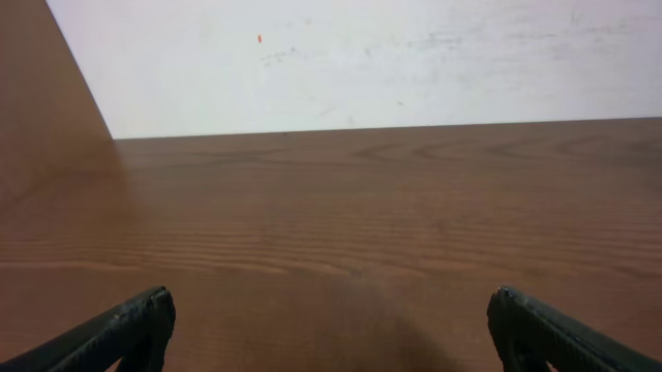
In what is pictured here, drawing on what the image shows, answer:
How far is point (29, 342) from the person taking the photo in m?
0.286

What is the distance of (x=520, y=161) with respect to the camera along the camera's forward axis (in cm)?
46.3

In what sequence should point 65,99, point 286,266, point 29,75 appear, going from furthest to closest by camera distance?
point 65,99 > point 29,75 > point 286,266

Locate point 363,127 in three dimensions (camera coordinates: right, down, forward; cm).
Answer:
(5.4, -10.6, 60.1)

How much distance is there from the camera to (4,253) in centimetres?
39.4

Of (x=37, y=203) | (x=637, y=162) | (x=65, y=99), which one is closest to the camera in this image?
(x=637, y=162)

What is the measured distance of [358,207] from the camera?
0.408 metres

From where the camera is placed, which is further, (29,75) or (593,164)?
(29,75)

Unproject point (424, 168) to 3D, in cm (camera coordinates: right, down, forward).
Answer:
(12.7, -2.5, 46.8)

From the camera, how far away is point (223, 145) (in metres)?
0.602

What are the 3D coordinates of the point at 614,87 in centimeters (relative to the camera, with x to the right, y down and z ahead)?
(44.0, -15.6, 51.9)

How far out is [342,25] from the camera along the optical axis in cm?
51.4

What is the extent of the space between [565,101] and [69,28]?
33.15 inches

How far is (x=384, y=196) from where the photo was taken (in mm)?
422

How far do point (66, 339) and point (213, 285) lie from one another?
0.908 ft

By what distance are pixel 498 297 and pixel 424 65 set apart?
1.650 feet

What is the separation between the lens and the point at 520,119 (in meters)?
0.563

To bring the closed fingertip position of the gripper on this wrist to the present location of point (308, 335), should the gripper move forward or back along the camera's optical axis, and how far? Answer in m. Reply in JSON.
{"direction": "forward", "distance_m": 0.173}

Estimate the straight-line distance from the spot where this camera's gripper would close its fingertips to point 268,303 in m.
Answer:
0.223

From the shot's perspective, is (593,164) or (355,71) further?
(355,71)

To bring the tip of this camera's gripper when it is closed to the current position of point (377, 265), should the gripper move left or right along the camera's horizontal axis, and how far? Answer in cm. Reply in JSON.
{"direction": "right", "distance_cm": 4.3}

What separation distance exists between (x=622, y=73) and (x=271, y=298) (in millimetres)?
604

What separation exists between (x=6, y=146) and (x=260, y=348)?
52.9cm

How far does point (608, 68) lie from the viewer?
507 mm

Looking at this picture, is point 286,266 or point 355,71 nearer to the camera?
point 286,266

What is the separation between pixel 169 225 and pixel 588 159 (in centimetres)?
55.4

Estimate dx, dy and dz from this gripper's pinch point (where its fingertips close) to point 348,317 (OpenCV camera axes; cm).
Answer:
(1.3, 7.5, 18.4)
